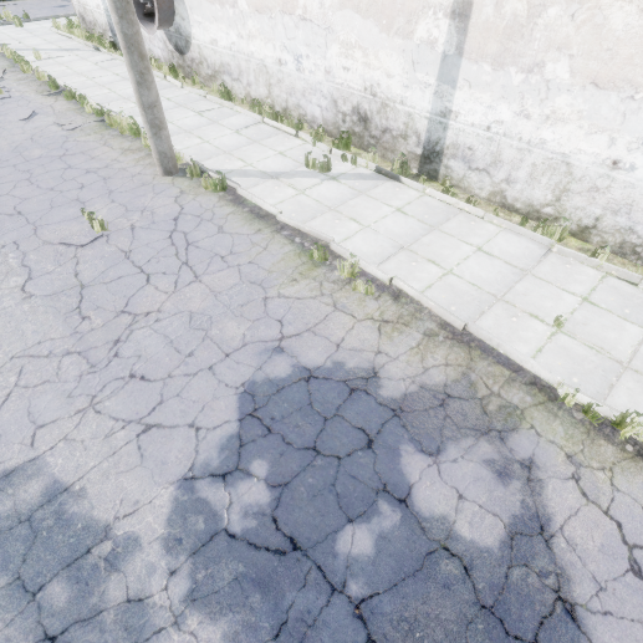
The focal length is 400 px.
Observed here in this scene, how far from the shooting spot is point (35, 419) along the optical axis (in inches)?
201

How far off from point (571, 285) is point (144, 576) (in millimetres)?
7554

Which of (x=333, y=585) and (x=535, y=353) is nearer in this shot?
(x=333, y=585)

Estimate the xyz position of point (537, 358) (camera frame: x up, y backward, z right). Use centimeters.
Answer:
(-55, -582, 317)

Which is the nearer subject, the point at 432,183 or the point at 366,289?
the point at 366,289

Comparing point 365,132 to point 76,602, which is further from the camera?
point 365,132

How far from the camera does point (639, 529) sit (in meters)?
4.18

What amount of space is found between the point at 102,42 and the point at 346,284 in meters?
19.5

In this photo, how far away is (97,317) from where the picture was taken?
640 centimetres

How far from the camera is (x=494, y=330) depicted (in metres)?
6.22

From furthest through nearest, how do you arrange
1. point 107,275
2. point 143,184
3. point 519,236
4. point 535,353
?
point 143,184 → point 519,236 → point 107,275 → point 535,353

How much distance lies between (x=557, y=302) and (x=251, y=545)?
5.96 metres

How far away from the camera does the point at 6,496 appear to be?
14.5 feet

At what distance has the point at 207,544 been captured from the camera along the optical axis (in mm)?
4069

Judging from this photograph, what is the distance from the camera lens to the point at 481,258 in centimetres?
753

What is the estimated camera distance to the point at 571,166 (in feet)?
24.4

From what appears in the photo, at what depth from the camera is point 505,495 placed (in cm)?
443

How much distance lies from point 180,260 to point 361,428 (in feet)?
15.4

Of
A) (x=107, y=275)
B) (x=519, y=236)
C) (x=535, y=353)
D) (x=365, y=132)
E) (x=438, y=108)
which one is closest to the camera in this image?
(x=535, y=353)

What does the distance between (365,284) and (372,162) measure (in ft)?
15.0

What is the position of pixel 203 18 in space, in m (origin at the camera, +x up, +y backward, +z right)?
(9.66, -12.99, -3.77)

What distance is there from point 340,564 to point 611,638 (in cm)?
251

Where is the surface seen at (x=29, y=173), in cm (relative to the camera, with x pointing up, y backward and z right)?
(364, -993, -721)
